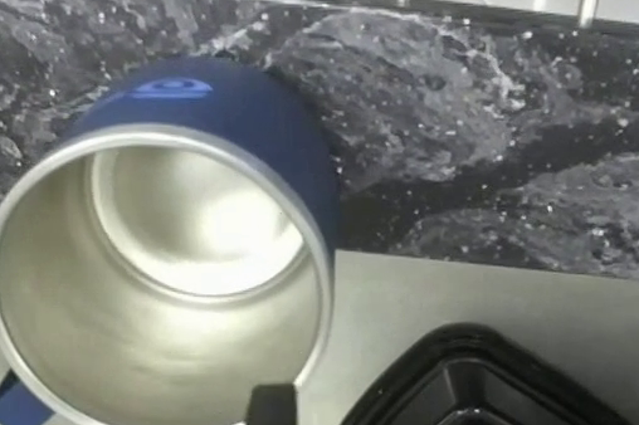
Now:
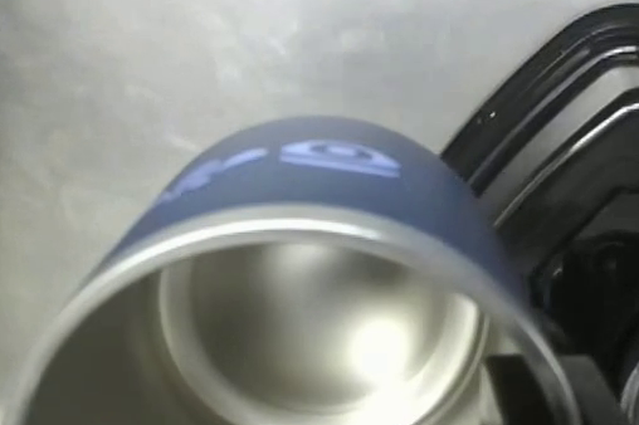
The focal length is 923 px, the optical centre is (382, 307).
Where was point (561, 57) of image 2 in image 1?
[421, 359]
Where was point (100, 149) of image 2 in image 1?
out of view
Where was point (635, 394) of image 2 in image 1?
out of view
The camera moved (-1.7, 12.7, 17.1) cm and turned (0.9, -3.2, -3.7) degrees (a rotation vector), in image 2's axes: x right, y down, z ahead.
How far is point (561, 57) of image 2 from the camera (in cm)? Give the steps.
Same point in image 1: (421, 359)
Lens distortion: small
Without the rotation = (421, 359) rotated by (-0.9, 3.2, 3.7) degrees = (469, 378)
Shift in y = 378 - 57 = 321 px
Pixels from centre = 378 - 307 = 71 px
Depth = (focal length * move down - pixels from centre * move ahead) / shift = (923 * 12.7 - 71 * 17.1) / 321 = (11722.1 - 1214.1) / 321 = 10508 / 321 = 32.7 cm
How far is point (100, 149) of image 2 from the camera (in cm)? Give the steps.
Same point in image 1: out of view, so can't triangulate
Depth: about 36.3 cm
